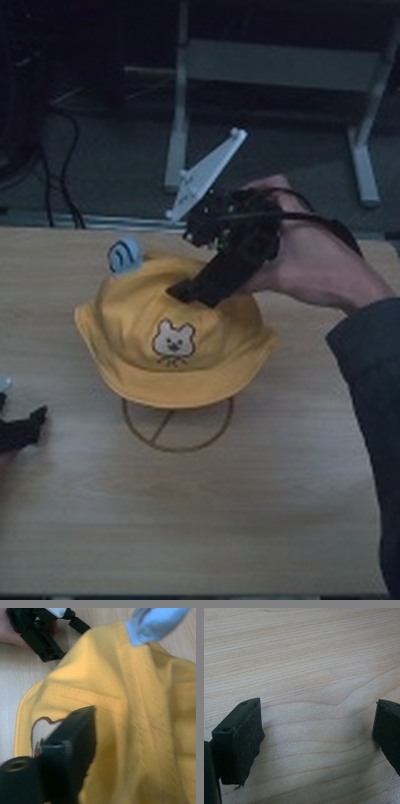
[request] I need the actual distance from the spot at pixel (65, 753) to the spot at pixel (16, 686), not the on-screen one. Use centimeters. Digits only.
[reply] 36.4
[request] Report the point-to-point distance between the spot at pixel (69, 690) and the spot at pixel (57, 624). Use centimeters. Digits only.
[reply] 35.7
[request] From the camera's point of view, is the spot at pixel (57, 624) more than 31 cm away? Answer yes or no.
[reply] yes
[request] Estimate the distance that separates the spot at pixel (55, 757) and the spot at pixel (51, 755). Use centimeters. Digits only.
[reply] 0.1
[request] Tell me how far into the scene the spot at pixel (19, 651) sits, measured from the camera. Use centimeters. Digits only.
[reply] 42.7
